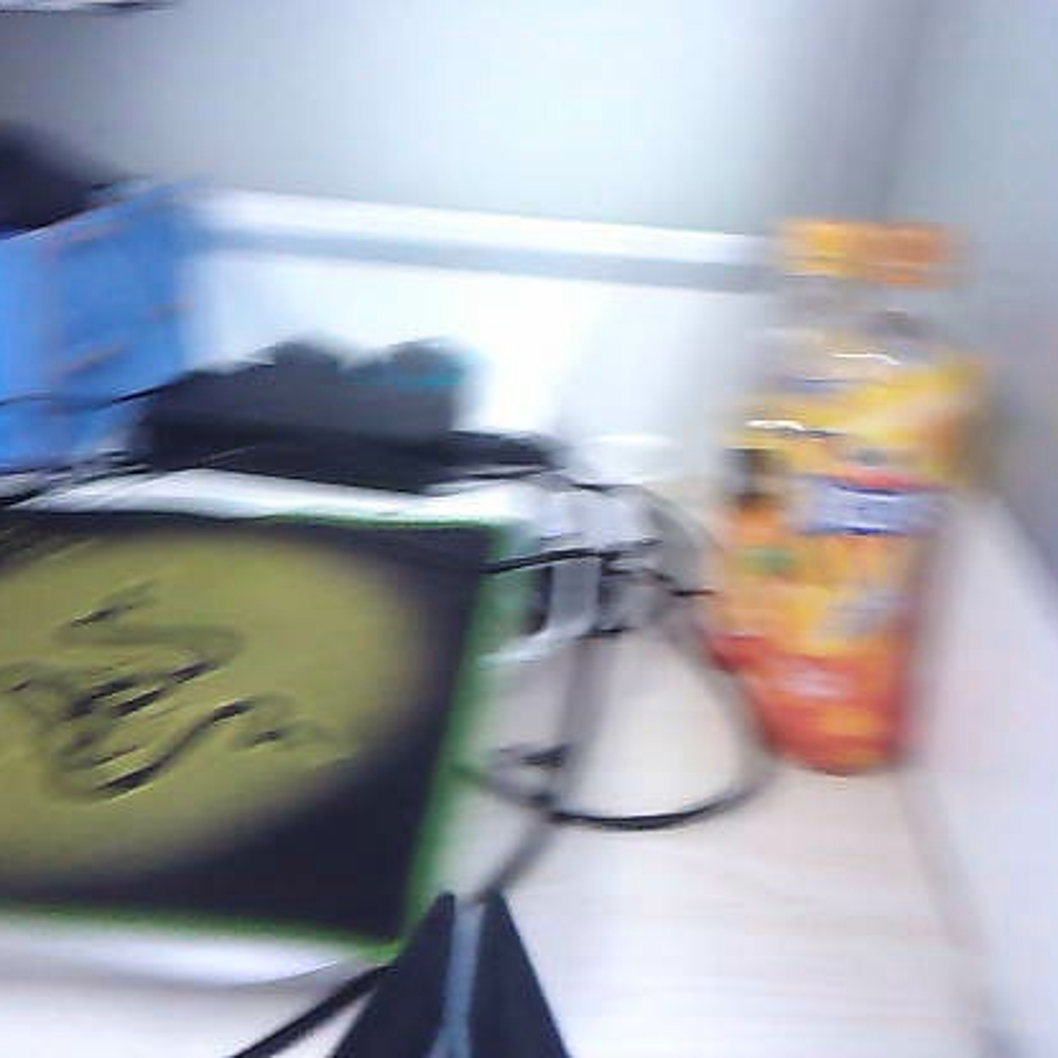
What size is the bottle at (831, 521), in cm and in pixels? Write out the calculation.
Actual size ≈ 22.8 cm
Edge pixels: (783, 750), (894, 226)
Size in the image = √((894 - 783)² + (750 - 226)²) = 536 px
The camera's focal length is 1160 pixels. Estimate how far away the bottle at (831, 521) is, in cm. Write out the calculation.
Distance = focal length × actual size / size in the image = 1160 × 22.8 / 536 = 49.3 cm
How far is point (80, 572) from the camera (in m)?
0.475
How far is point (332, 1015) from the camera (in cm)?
36.2
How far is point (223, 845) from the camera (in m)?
0.337
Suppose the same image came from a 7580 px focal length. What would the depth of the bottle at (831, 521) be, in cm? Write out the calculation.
Distance = focal length × actual size / size in the image = 7580 × 22.8 / 536 = 322.4 cm
